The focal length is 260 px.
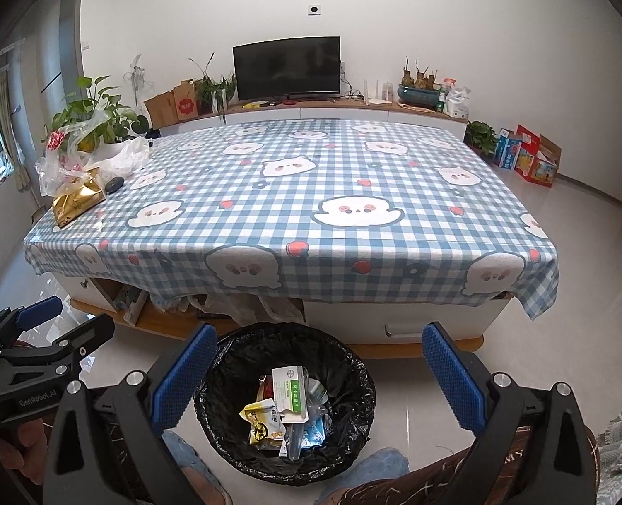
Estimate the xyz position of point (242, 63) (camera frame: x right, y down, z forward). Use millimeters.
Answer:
(-485, -1290, 1357)

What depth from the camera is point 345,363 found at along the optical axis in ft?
1.30

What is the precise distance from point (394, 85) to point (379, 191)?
1.59 meters

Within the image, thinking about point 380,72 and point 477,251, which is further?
point 380,72

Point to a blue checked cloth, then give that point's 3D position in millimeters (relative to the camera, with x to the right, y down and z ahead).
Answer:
[315, 200], at (7, -76, 372)

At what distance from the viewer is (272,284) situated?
34.0cm

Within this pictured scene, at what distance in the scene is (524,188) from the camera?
137.8 centimetres

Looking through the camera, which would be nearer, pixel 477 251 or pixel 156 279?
pixel 477 251

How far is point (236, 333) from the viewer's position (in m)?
0.42

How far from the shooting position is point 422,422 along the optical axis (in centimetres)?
49.5

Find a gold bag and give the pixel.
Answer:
[77,198]

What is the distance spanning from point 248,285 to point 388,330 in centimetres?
26.6

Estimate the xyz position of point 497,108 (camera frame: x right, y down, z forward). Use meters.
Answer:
(1.479, -1.169, 1.387)

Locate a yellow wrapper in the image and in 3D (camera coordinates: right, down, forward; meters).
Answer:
[263,420], at (-0.096, 0.329, 0.418)

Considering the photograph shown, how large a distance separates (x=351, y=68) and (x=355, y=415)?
6.118 ft

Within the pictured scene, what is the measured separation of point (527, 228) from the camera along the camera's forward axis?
1.017 feet

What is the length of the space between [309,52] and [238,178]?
4.756 feet

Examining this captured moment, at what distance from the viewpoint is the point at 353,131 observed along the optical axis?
2.044ft

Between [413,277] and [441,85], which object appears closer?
[413,277]

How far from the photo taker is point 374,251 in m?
0.29
